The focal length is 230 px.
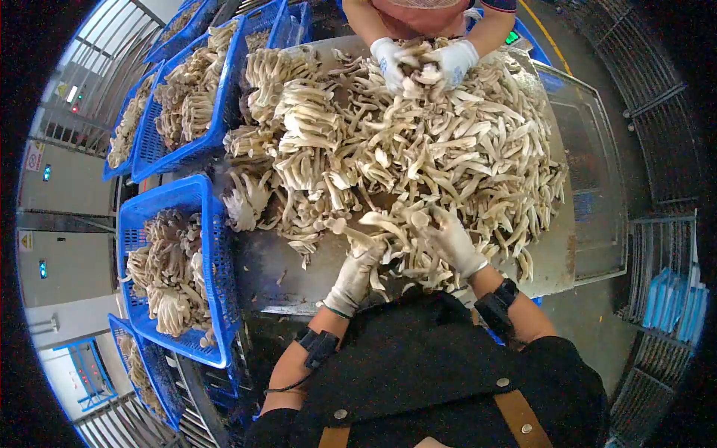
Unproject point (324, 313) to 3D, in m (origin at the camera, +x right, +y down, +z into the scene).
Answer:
(-0.073, 0.144, 0.379)

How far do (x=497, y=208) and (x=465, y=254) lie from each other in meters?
0.22

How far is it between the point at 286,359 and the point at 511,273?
22.51 inches

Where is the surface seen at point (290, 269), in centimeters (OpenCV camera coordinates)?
(-19.7, 9.9, 56.7)

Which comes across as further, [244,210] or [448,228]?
[244,210]

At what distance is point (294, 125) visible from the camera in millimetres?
416

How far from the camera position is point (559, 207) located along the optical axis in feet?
1.68

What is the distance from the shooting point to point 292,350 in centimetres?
34.7

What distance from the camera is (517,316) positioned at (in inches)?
11.67

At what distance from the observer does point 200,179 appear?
414mm

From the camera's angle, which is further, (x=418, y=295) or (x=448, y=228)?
(x=418, y=295)

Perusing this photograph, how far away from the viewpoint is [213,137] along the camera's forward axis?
46.6 centimetres

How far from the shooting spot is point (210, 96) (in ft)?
1.50

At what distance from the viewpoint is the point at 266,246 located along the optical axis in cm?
56.5

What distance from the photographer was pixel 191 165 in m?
0.48

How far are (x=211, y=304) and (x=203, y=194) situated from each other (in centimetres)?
24.7

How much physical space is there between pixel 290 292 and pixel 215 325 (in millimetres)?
222

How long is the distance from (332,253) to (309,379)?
322 mm

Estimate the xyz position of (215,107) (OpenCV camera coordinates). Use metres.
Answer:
(-0.386, -0.318, 0.433)

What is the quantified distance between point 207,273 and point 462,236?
51.3cm
